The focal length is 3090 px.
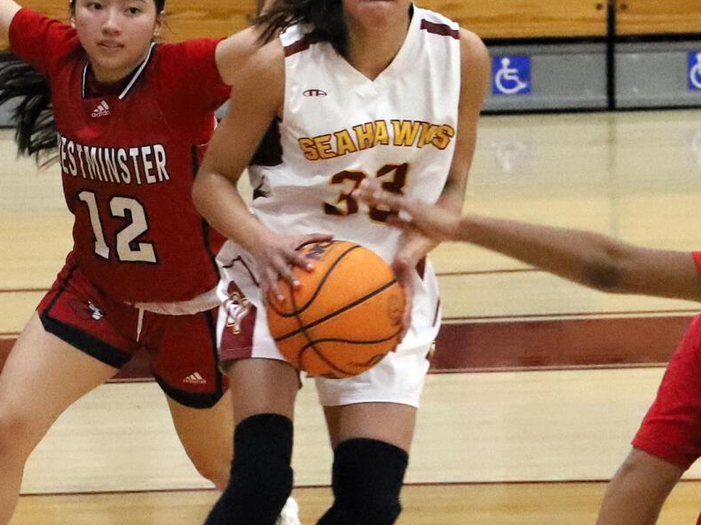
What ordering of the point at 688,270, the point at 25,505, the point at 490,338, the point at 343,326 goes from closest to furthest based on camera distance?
the point at 688,270
the point at 343,326
the point at 25,505
the point at 490,338

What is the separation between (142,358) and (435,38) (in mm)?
4616

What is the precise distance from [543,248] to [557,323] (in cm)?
705

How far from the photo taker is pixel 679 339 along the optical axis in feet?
36.1

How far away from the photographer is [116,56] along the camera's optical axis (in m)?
7.22

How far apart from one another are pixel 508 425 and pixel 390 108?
302 cm

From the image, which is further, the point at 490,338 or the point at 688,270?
the point at 490,338

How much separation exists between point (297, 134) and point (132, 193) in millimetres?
729

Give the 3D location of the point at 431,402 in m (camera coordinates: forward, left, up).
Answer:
(10.06, -0.26, -0.46)

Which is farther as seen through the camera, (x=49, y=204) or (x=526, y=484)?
(x=49, y=204)

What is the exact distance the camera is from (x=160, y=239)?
23.9ft

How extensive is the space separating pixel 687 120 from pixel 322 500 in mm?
10645

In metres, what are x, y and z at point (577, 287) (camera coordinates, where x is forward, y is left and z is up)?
(12.48, -0.91, -0.10)

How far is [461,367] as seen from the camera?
35.0ft

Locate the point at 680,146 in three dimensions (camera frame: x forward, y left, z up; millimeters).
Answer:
(17347, -1847, 651)

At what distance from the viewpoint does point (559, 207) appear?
48.3 feet

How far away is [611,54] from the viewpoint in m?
19.4

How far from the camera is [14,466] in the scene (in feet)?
23.1

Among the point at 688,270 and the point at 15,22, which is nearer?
the point at 688,270

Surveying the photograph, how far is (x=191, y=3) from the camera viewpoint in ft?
62.7

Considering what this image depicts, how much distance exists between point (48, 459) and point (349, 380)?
2.97 metres

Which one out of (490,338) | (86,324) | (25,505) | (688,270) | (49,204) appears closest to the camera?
(688,270)

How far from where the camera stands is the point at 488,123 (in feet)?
62.5
